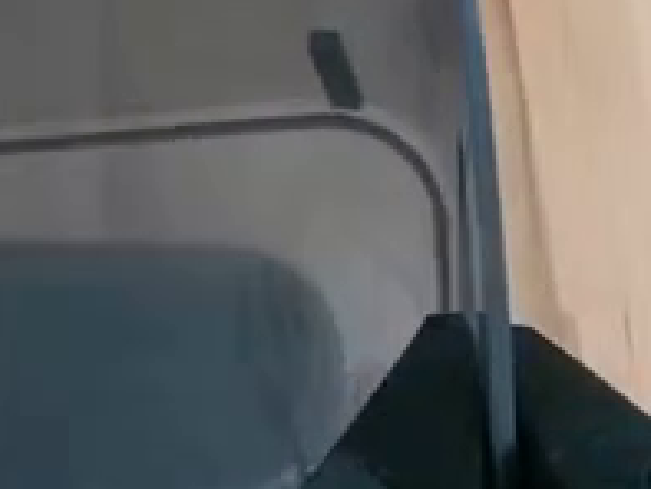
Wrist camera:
In this photo, of pixel (361,315) and pixel (543,375), the more distant one is pixel (361,315).
The distance between the lens and pixel (335,232) is 9.1 in.
The z-distance from the camera to pixel (322,401) is 9.1 in.
Pixel (4,199) sits 9.6 in from the camera.
In camera coordinates, pixel (302,322) has a depth of 9.2 in.
